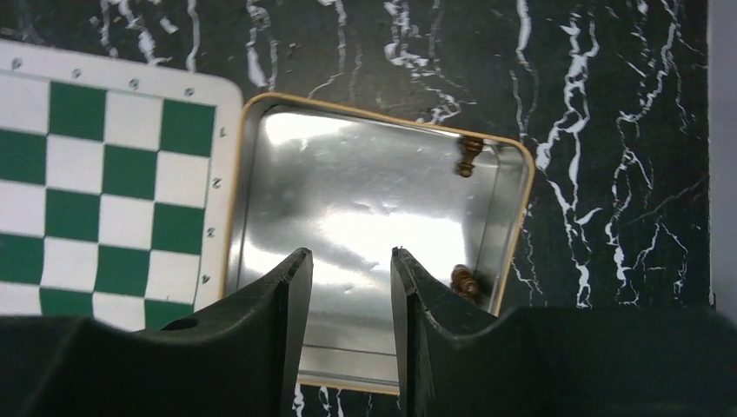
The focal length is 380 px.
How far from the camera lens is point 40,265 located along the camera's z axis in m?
0.273

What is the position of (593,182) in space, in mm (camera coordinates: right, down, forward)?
(180, -24, 300)

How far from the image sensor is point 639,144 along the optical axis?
0.979 feet

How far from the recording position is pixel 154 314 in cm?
28.5

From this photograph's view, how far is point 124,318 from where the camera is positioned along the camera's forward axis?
28.4 centimetres

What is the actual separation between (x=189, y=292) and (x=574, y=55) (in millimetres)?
343

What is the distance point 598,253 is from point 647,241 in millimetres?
44

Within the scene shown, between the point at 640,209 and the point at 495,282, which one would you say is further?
the point at 640,209

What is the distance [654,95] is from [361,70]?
0.231m

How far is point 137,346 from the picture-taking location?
0.136 ft

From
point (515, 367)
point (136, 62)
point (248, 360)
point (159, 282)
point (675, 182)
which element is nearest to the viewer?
point (515, 367)

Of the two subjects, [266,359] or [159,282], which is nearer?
[266,359]

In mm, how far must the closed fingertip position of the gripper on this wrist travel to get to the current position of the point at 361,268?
145

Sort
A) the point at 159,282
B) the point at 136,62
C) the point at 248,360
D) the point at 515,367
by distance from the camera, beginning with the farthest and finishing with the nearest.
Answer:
the point at 159,282 > the point at 136,62 > the point at 248,360 > the point at 515,367

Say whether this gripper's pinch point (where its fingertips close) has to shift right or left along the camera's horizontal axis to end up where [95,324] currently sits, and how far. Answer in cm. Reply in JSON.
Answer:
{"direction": "left", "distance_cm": 1.8}

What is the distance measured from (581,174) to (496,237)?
9.4 cm

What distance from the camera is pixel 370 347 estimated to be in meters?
0.303

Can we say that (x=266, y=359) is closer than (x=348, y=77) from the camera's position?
Yes

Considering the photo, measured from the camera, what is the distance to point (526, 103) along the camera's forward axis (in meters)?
0.285

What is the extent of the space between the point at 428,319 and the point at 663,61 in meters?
0.334

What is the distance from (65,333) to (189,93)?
0.877ft

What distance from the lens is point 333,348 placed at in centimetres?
30.0

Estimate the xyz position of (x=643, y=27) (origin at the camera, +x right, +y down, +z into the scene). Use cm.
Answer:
(20.9, -14.1, 28.3)

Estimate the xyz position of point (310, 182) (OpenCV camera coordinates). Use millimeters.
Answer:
(-43, -22, 277)

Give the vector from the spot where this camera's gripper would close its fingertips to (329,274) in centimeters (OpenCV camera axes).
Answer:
(-2.2, 3.0, 14.1)

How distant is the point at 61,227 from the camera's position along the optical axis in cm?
27.0

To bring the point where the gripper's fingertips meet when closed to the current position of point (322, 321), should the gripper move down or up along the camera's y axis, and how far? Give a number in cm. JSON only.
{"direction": "down", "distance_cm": 6.8}
